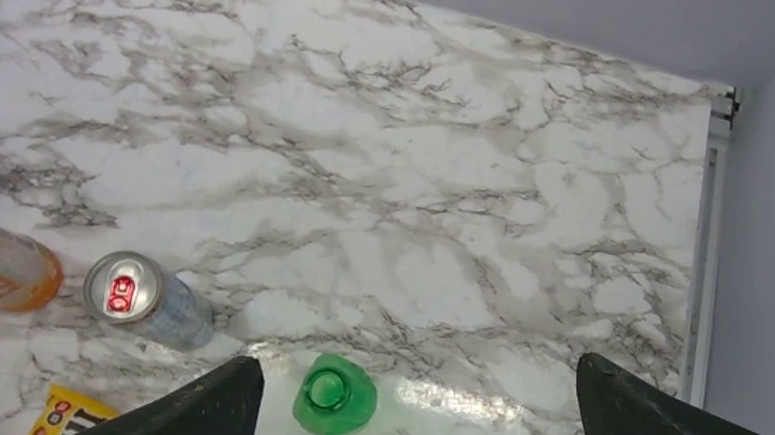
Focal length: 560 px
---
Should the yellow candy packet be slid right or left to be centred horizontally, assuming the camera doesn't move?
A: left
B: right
B

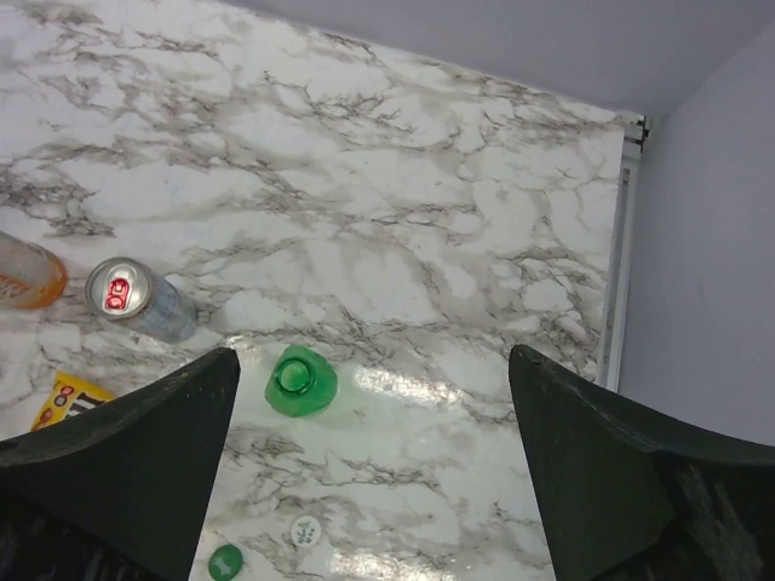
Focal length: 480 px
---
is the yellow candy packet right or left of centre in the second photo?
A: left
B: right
A

